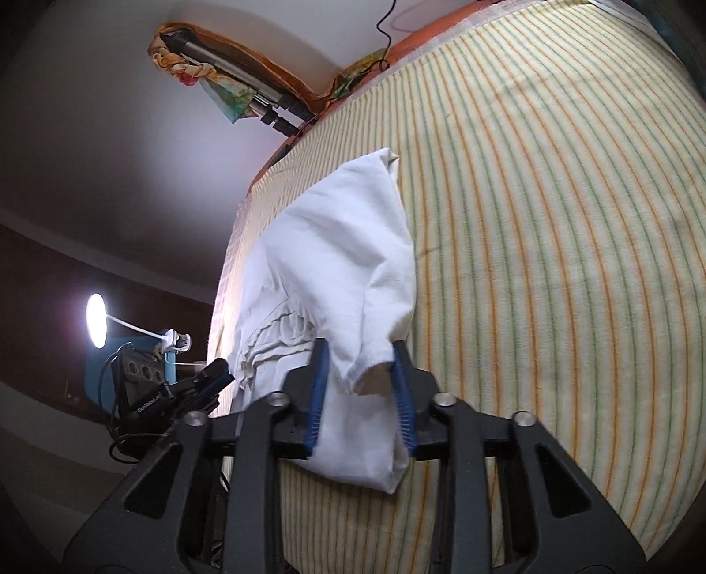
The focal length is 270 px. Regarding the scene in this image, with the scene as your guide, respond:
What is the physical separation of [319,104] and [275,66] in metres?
0.102

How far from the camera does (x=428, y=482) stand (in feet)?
0.345

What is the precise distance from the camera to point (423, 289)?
0.147 metres

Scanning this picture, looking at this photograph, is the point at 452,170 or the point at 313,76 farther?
the point at 313,76

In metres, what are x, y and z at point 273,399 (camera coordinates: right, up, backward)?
(-0.025, -0.038, -0.078)

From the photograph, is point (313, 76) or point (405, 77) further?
point (313, 76)

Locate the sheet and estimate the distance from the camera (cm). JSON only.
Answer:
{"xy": [551, 221], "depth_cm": 9.9}

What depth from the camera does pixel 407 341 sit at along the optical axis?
145 millimetres

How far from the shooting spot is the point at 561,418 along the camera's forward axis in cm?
7.3

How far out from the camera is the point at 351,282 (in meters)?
0.151

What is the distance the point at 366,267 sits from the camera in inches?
6.01

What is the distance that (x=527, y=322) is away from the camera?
99 mm

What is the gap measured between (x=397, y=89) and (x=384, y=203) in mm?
163

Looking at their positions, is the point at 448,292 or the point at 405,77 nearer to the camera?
the point at 448,292

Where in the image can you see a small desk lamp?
(97, 320)

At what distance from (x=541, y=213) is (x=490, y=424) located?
0.096 meters

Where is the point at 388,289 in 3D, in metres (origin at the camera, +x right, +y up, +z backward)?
(0.019, -0.005, -0.138)

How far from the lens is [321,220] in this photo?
0.593ft

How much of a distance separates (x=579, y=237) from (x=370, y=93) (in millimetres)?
284
